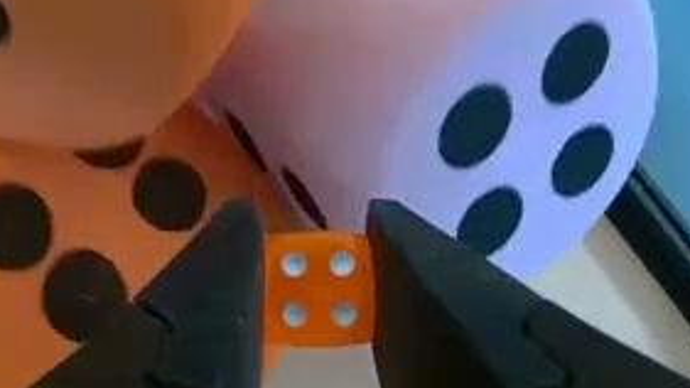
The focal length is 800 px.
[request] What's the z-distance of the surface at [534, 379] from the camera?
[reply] About 2.6 inches.
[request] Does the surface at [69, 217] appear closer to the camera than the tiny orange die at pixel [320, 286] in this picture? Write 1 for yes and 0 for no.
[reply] 0
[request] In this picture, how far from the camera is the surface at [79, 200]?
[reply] About 6.3 inches.
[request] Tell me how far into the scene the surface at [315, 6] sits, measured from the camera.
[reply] About 5.7 inches.
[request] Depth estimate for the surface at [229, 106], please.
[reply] About 6.3 inches.
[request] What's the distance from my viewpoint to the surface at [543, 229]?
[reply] About 7.1 inches.
